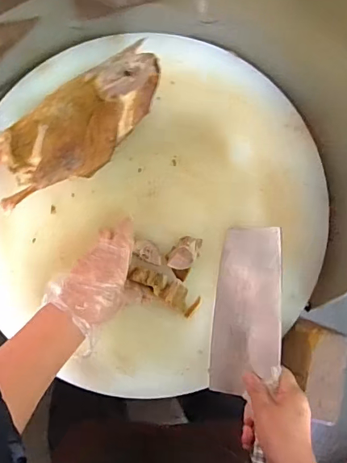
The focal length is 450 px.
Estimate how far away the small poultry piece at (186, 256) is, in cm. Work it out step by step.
Edges: (199, 238), (176, 277)
Real span ≈ 5.9 cm
Span in pixels = √((199 - 176)² + (277 - 238)²) = 45 px
Distance = focal length · real span / span in pixels = 450 · 5.9 / 45 = 59.0 cm
